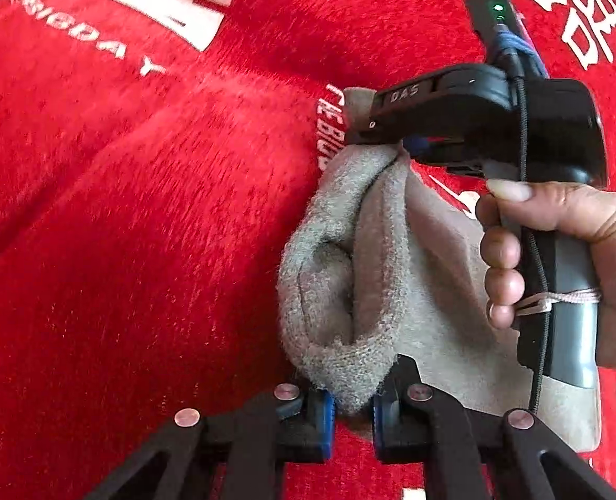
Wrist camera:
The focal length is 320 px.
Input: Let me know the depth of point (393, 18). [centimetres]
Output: The depth is 28.3cm.
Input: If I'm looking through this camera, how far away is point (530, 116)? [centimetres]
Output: Estimated at 10.2cm.
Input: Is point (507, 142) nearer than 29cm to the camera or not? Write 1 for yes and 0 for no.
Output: 1
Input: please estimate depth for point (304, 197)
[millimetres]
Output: It's 212mm away.
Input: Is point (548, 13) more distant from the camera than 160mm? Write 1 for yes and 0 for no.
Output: 1
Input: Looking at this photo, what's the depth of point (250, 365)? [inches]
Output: It's 5.0in away.
